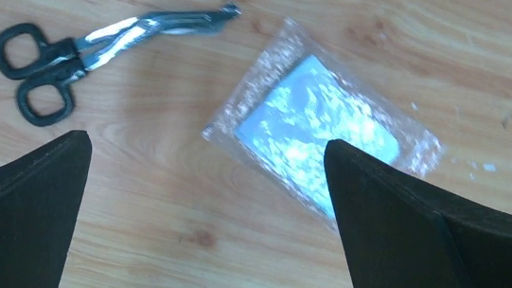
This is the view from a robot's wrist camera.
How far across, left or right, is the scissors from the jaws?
8.1 cm left

